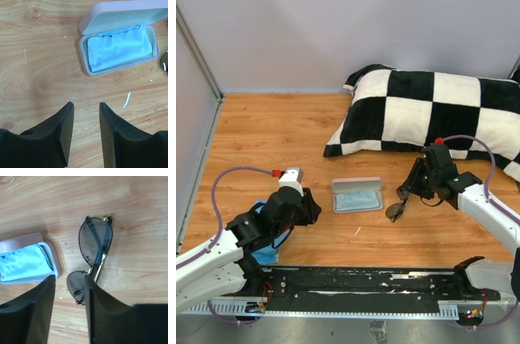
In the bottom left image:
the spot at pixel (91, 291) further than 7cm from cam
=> yes
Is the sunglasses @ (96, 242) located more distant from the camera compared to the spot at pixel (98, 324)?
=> yes
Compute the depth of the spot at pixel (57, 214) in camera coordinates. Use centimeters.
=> 23cm
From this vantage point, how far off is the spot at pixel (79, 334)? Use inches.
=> 11in
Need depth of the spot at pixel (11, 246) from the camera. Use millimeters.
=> 174mm
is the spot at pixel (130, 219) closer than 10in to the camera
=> yes
